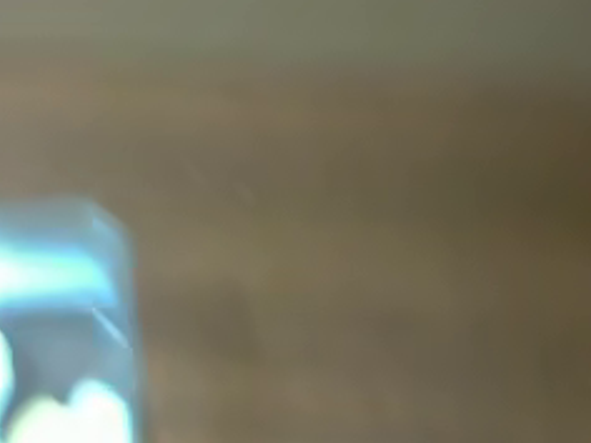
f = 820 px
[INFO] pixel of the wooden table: <554, 284>
